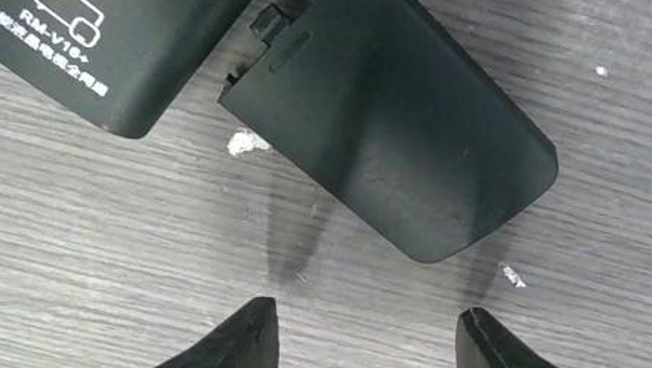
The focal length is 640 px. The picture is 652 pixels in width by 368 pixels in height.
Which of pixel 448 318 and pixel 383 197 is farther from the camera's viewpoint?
pixel 448 318

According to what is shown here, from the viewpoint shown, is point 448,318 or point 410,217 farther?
point 448,318

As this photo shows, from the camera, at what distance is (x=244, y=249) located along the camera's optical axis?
5.87 inches

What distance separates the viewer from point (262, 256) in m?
0.150

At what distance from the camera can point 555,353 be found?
15.5 centimetres

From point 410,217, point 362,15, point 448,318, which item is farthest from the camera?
point 448,318

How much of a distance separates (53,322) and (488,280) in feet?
0.379

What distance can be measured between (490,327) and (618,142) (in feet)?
0.142

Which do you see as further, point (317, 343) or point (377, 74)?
point (317, 343)

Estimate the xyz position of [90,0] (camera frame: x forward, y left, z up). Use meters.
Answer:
(0.104, 0.036, 0.028)

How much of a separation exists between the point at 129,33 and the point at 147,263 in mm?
67

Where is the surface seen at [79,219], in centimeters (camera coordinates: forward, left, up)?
(15.1, 5.6, -0.8)

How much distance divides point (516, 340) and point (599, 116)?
0.146 ft

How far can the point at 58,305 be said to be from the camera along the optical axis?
0.170 metres

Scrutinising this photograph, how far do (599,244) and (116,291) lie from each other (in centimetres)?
11.7

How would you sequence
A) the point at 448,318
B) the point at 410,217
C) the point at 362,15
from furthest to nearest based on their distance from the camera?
1. the point at 448,318
2. the point at 410,217
3. the point at 362,15

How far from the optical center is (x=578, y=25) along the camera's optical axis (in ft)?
0.354

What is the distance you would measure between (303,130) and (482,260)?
5.2 centimetres

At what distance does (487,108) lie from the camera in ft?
0.373

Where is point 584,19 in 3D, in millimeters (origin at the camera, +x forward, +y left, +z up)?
(107, -44, 28)

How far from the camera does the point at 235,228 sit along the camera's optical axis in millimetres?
146

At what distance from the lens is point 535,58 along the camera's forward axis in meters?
0.113

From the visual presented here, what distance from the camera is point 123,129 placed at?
0.386ft
